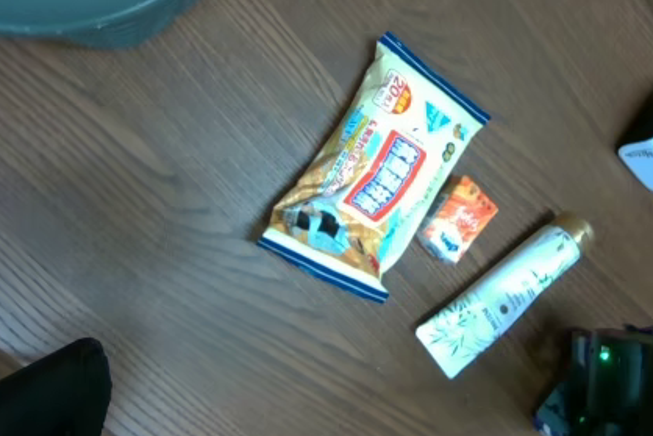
Would a gripper nudging the orange packet @ (463, 213) straight to the image's vertical midline push it left or right?
left

Pushed sideways the short way to the frame's border, which border does the orange packet @ (463, 213) hit, left or right?
right

